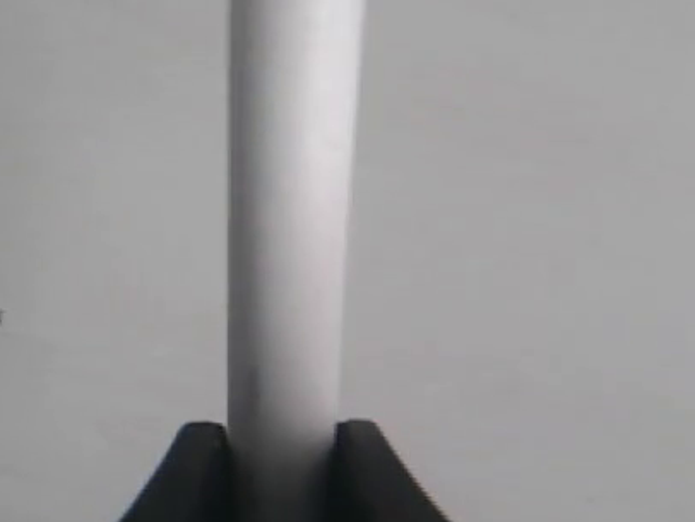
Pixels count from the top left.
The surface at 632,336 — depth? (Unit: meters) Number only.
0.227

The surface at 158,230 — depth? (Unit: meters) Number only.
0.216

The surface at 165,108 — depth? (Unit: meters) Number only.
0.203

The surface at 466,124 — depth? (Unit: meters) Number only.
0.204

